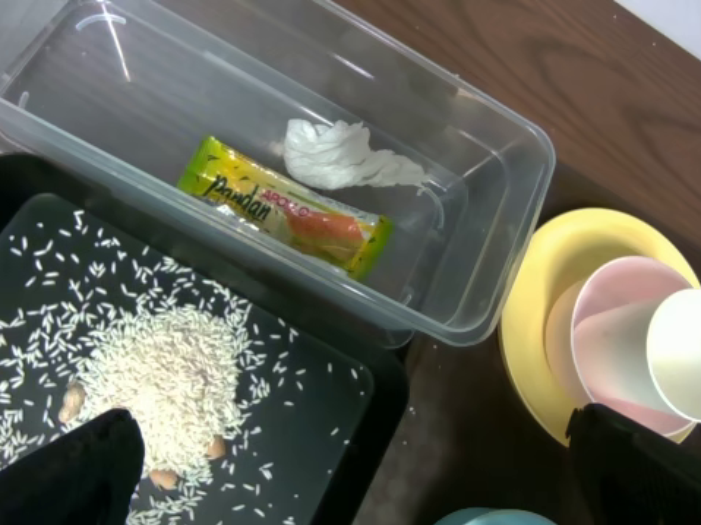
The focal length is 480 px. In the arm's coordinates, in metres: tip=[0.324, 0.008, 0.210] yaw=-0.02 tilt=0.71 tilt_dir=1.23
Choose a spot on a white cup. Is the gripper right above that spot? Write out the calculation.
White cup: pixel (662, 348)
Going straight down, the gripper lands at: (260, 386)
Gap right in the picture ≈ 0.221 m
Gap up in the picture ≈ 0.023 m
Picture right, in the arm's axes = (cos(yaw), sin(yaw)) = (cos(-0.02), sin(-0.02)) = (1.000, -0.020)
Picture up, in the arm's axes = (-sin(yaw), cos(yaw)) = (0.020, 1.000)
Move = gap right × picture right + gap up × picture up = 0.221 × (1.000, -0.020) + 0.023 × (0.020, 1.000) = (0.221, 0.019) m
Goal = tip + move = (0.324, 0.008) + (0.221, 0.019) = (0.545, 0.027) m
Distance to move = √(0.221² + 0.019²) = 0.222 m
Lined up (within 0.02 m)? 0.222 ≥ 0.02, so no
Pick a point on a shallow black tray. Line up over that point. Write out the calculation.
Shallow black tray: pixel (12, 177)
Going straight down, the gripper lands at: (260, 386)
Gap right in the picture ≈ -0.149 m
Gap up in the picture ≈ 0.118 m
Picture right, in the arm's axes = (cos(yaw), sin(yaw)) = (cos(-0.02), sin(-0.02)) = (1.000, -0.020)
Picture up, in the arm's axes = (-sin(yaw), cos(yaw)) = (0.020, 1.000)
Move = gap right × picture right + gap up × picture up = -0.149 × (1.000, -0.020) + 0.118 × (0.020, 1.000) = (-0.147, 0.121) m
Goal = tip + move = (0.324, 0.008) + (-0.147, 0.121) = (0.177, 0.129) m
Distance to move = √((-0.147)² + 0.121²) = 0.190 m
Lined up already (within 0.02 m)? 0.190 ≥ 0.02, so no
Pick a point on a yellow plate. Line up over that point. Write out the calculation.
Yellow plate: pixel (587, 236)
Going straight down, the gripper lands at: (260, 386)
Gap right in the picture ≈ 0.243 m
Gap up in the picture ≈ 0.112 m
Picture right, in the arm's axes = (cos(yaw), sin(yaw)) = (cos(-0.02), sin(-0.02)) = (1.000, -0.020)
Picture up, in the arm's axes = (-sin(yaw), cos(yaw)) = (0.020, 1.000)
Move = gap right × picture right + gap up × picture up = 0.243 × (1.000, -0.020) + 0.112 × (0.020, 1.000) = (0.245, 0.107) m
Goal = tip + move = (0.324, 0.008) + (0.245, 0.107) = (0.569, 0.115) m
Distance to move = √(0.245² + 0.107²) = 0.267 m
Lined up already (within 0.02 m)? 0.267 ≥ 0.02, so no
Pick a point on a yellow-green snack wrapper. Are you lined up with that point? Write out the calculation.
Yellow-green snack wrapper: pixel (337, 233)
Going straight down, the gripper lands at: (260, 386)
Gap right in the picture ≈ 0.043 m
Gap up in the picture ≈ 0.098 m
Picture right, in the arm's axes = (cos(yaw), sin(yaw)) = (cos(-0.02), sin(-0.02)) = (1.000, -0.020)
Picture up, in the arm's axes = (-sin(yaw), cos(yaw)) = (0.020, 1.000)
Move = gap right × picture right + gap up × picture up = 0.043 × (1.000, -0.020) + 0.098 × (0.020, 1.000) = (0.045, 0.097) m
Goal = tip + move = (0.324, 0.008) + (0.045, 0.097) = (0.369, 0.105) m
Distance to move = √(0.045² + 0.097²) = 0.107 m
Lined up (within 0.02 m)? 0.107 ≥ 0.02, so no
